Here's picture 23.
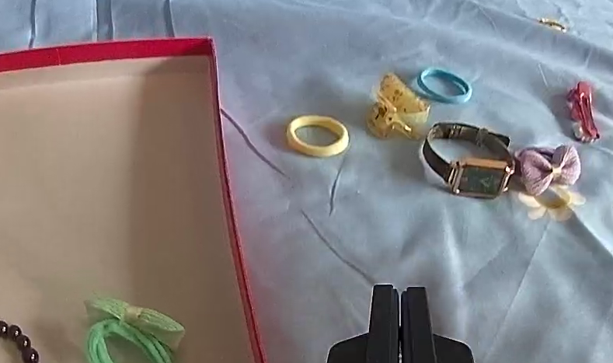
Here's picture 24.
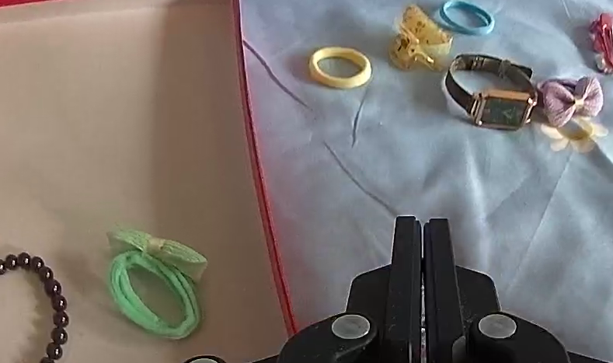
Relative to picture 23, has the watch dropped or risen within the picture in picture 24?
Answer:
risen
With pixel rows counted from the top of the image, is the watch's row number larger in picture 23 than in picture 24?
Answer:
yes
